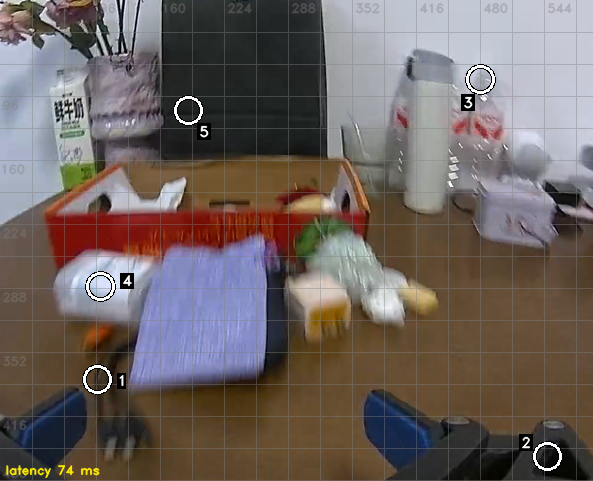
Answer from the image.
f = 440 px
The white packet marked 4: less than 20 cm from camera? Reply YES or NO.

NO

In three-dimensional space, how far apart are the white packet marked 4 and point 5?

around 41.2 cm

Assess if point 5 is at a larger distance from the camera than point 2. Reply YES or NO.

YES

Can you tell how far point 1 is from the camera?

around 28.0 cm

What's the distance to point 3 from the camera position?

around 65.3 cm

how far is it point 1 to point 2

around 28.8 cm

